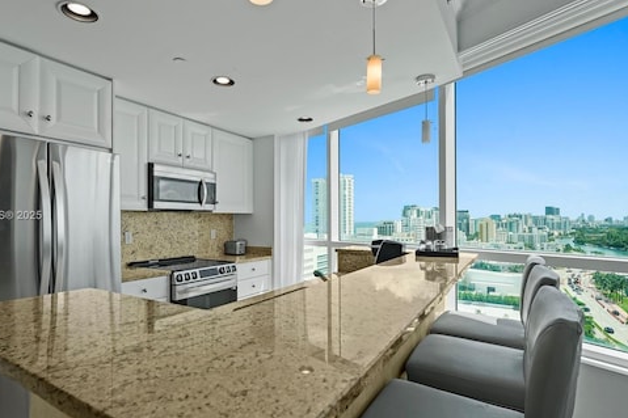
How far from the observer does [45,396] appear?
0.47 meters

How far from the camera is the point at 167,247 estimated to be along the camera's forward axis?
357 centimetres

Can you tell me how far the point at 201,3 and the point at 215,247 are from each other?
2961 millimetres

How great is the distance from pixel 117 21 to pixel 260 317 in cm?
176

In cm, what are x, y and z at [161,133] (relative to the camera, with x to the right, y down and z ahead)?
(-139, -69, 318)

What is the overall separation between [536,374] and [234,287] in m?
3.02

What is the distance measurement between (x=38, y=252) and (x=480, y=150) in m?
3.06

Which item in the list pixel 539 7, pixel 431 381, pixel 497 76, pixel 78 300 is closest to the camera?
pixel 78 300

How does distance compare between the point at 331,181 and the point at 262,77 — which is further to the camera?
the point at 331,181

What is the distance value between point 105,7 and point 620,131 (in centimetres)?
289

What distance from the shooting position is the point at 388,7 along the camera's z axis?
67.9 inches

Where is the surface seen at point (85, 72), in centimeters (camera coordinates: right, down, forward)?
(-152, -90, 229)

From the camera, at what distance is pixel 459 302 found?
2.91 metres

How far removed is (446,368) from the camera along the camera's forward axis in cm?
134

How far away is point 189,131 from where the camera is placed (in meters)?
3.45

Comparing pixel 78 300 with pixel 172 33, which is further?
pixel 172 33

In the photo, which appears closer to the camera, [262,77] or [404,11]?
[404,11]

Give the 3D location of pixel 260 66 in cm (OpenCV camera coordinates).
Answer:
(-36, -94, 235)

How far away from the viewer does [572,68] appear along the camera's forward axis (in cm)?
242

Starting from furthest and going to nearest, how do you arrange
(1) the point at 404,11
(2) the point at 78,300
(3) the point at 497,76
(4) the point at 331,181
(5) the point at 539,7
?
(4) the point at 331,181, (3) the point at 497,76, (5) the point at 539,7, (1) the point at 404,11, (2) the point at 78,300

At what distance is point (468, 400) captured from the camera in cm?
107

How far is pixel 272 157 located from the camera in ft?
13.8

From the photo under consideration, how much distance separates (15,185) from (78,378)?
6.14ft
